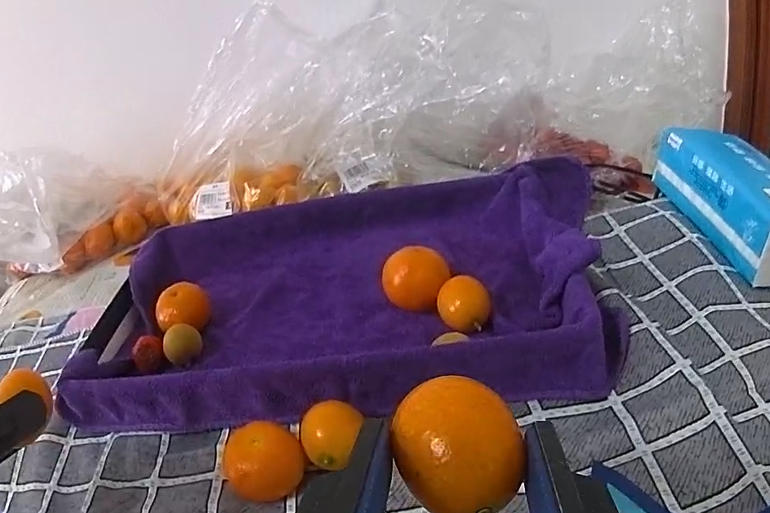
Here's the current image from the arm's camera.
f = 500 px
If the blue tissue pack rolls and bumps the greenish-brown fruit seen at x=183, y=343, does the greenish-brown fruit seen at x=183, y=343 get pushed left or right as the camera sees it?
Left
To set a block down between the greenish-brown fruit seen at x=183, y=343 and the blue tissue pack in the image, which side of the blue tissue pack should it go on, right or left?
Left
